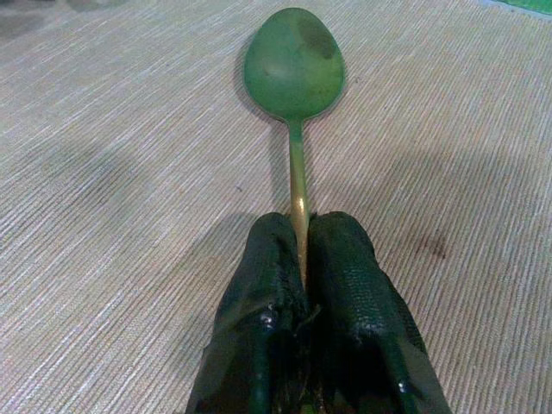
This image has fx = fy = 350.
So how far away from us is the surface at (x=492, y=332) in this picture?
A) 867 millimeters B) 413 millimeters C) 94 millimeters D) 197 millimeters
C

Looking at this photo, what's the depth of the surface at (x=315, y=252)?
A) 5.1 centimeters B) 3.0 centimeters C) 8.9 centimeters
C

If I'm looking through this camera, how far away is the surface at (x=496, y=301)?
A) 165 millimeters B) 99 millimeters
B

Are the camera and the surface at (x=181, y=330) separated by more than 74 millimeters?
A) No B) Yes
B

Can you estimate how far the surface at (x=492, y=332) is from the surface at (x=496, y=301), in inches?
0.4 inches

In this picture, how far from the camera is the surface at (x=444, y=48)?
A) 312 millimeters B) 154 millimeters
B

